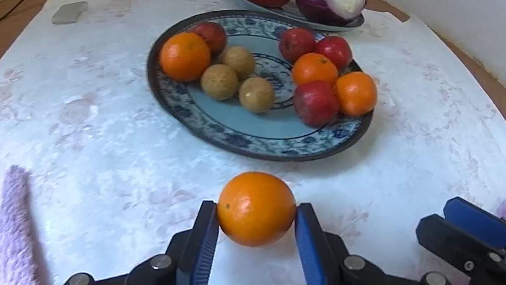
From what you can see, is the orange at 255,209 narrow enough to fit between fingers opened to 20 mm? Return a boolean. false
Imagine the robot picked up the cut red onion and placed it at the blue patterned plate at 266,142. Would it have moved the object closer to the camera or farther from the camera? closer
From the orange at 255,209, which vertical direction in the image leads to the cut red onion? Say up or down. up
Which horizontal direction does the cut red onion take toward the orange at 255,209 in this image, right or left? left
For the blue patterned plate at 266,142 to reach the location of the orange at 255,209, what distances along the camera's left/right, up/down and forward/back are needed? 7 mm left, 25 mm down, 66 mm back
